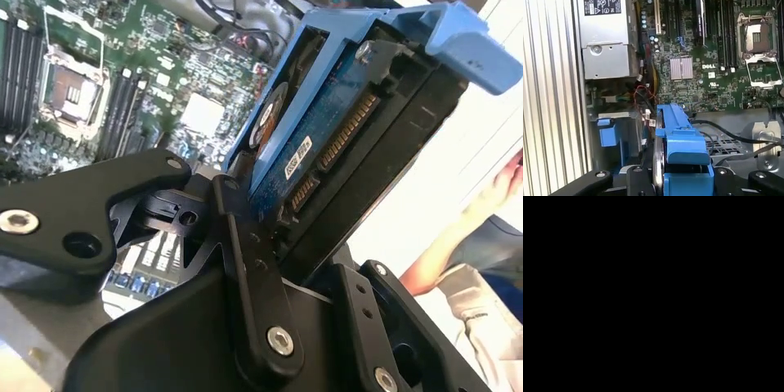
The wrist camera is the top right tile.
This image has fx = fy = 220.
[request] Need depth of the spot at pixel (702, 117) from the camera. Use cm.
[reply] 46.3 cm.
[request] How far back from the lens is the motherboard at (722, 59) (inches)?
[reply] 17.3 in.
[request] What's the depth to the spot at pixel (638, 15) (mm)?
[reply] 436 mm.
